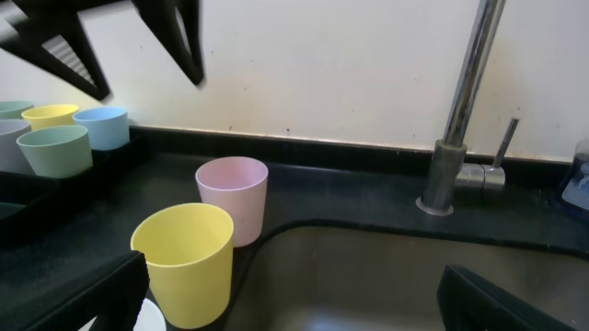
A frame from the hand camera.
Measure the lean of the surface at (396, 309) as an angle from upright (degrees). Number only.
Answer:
82
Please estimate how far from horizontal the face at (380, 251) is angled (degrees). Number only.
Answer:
17
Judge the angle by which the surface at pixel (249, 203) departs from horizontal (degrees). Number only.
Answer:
83
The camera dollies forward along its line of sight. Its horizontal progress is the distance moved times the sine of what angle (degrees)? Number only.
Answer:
62
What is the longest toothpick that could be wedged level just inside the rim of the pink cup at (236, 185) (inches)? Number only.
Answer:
2.5
